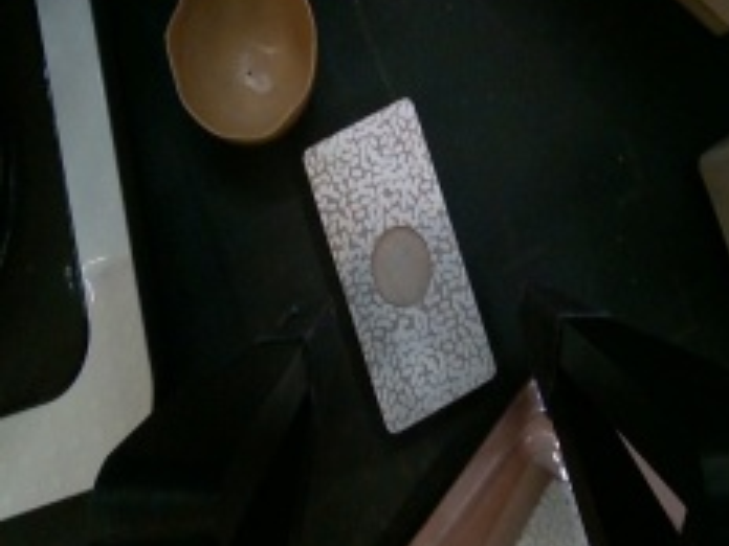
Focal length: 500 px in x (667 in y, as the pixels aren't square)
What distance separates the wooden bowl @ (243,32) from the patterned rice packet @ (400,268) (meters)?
0.076 metres

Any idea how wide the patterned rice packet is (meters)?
0.036 metres

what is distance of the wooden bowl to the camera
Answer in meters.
0.157 metres

